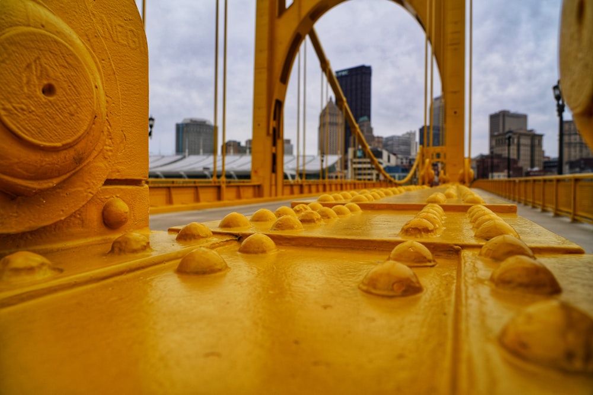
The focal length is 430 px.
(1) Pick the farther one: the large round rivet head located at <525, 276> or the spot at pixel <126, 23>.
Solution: the spot at pixel <126, 23>
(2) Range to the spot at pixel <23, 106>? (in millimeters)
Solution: approximately 259 millimetres
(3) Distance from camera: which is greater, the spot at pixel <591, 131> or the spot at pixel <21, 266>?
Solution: the spot at pixel <21, 266>
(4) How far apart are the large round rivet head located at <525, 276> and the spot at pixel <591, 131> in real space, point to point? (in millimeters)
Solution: approximately 83 millimetres
